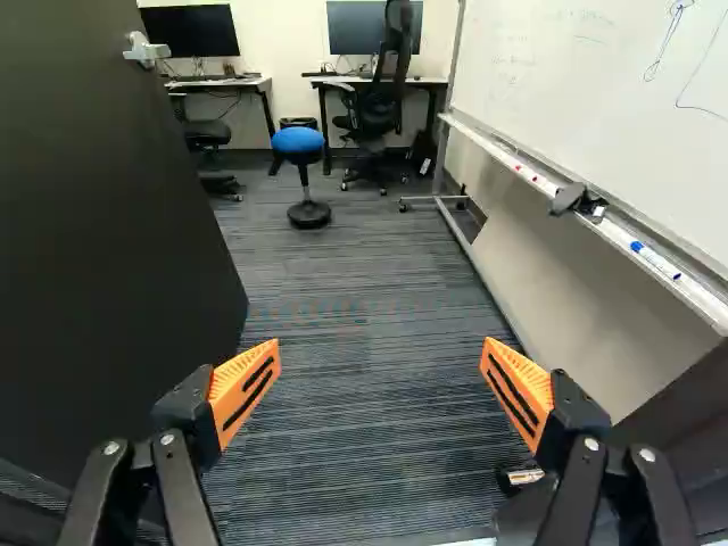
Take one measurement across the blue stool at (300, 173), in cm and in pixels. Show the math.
Real size ≈ 60.3 cm
Opposite edges: (296, 128), (306, 227)
Apparent size = √((306 - 296)² + (227 - 128)²) = 100 px
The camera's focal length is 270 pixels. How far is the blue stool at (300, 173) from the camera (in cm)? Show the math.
Distance = focal length · real size / apparent size = 270 · 60.3 / 100 = 162.8 cm
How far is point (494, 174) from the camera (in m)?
1.763
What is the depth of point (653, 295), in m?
0.705
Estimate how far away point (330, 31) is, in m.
2.217
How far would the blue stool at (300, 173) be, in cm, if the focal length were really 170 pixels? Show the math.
Distance = focal length · real size / apparent size = 170 · 60.3 / 100 = 102.5 cm
